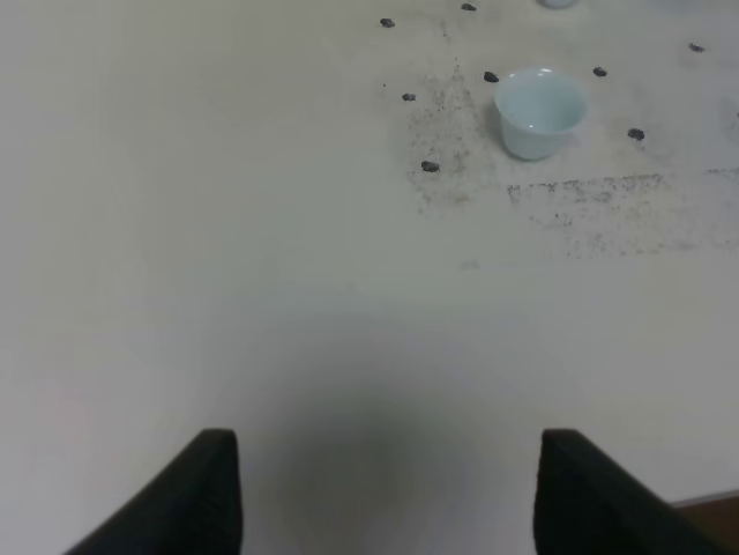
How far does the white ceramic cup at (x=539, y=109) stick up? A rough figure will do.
Approximately 38 mm
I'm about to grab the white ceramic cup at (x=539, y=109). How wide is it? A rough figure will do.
Approximately 52 mm
